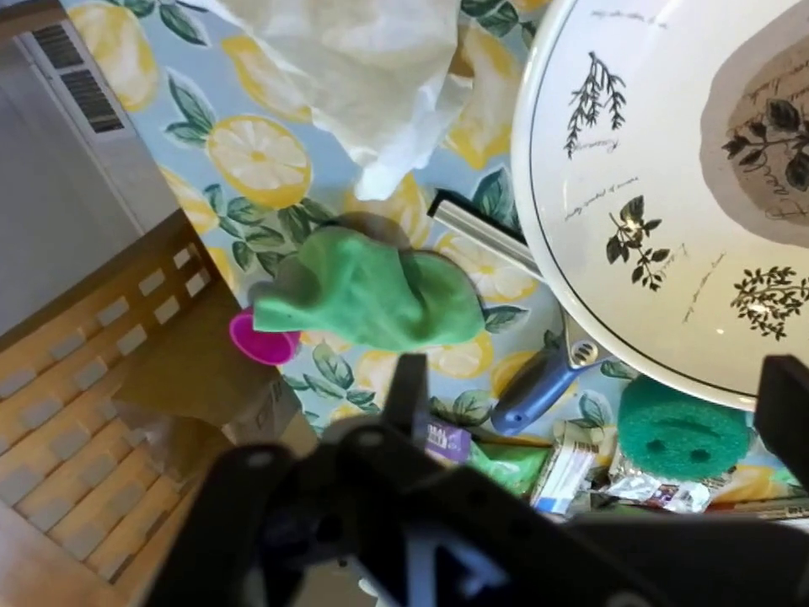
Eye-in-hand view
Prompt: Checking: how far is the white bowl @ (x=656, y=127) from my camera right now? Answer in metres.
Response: 0.349 m.

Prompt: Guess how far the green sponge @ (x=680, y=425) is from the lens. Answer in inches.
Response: 18.4 in.

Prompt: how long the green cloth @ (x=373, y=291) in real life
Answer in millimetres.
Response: 174 mm.

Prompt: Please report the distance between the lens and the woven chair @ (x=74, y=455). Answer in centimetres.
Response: 77.6 cm.

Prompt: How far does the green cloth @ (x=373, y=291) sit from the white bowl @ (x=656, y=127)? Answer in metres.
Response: 0.233 m.

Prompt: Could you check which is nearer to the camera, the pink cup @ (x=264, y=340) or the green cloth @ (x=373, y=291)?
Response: The green cloth.

